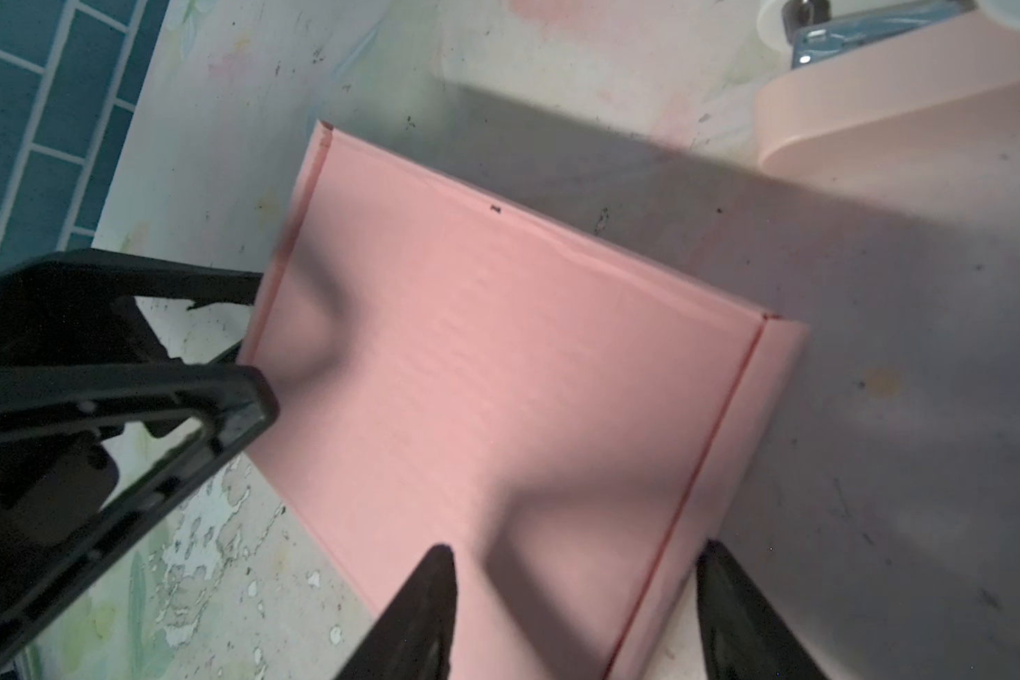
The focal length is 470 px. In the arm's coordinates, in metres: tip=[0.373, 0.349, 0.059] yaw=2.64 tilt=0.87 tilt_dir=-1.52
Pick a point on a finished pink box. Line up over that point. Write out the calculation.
Finished pink box: pixel (525, 391)
Spot straight below the gripper: (562, 568)
Offset right in the image ≈ -0.007 m
Offset up in the image ≈ 0.032 m
Image right, in the arm's axes = (cos(yaw), sin(yaw)) = (cos(2.64), sin(2.64)) = (-0.877, 0.481)
Image up, in the arm's axes = (-sin(yaw), cos(yaw)) = (-0.481, -0.877)
Move = offset right × image right + offset up × image up = -0.007 × (-0.877, 0.481) + 0.032 × (-0.481, -0.877) = (-0.009, -0.031) m
Target = tip + move = (0.373, 0.349) + (-0.009, -0.031) = (0.364, 0.318) m
Distance to move = √((-0.009)² + (-0.031)²) = 0.032 m
Lined up before moving (within 0.02 m)? 0.032 ≥ 0.02, so no
